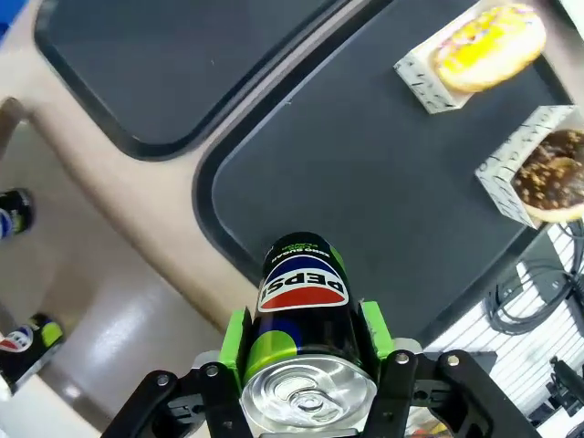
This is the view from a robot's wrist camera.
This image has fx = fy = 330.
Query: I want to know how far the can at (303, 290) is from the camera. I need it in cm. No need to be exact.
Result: 13 cm or so.
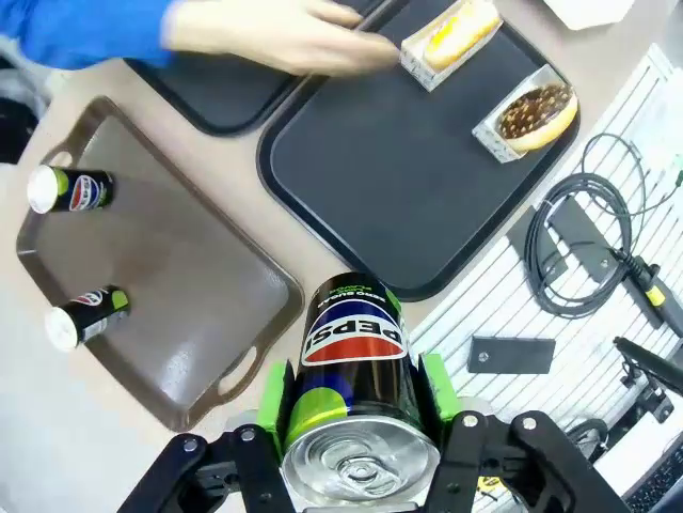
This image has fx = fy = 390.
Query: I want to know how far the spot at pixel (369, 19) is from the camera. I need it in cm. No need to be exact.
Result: 39 cm or so.
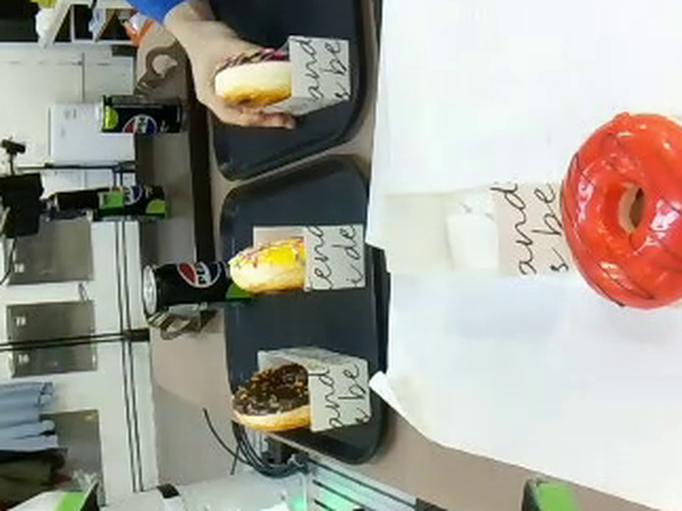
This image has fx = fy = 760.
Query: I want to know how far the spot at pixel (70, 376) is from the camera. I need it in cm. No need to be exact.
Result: 454 cm or so.
